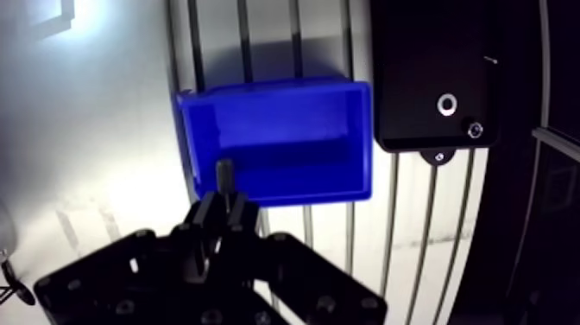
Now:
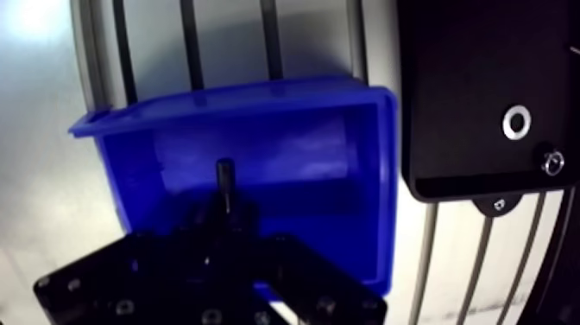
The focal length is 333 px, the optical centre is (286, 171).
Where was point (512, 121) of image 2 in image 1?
[443, 103]
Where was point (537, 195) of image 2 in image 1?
[467, 151]
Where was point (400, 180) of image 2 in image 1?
[373, 140]
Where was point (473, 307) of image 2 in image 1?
[431, 238]
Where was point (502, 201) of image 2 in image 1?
[441, 155]
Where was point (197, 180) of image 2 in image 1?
[244, 140]
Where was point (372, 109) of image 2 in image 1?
[357, 94]
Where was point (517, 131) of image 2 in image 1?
[447, 110]
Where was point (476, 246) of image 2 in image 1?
[427, 188]
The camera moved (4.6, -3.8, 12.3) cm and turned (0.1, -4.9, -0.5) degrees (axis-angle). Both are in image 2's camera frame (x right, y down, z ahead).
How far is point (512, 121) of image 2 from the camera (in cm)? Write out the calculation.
Same point in image 1: (443, 103)
Lens distortion: too large to triangulate
Estimated depth ≈ 17.9 cm
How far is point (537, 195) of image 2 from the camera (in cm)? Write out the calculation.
Same point in image 1: (467, 151)
Lens distortion: too large to triangulate
Estimated depth ≈ 20.2 cm
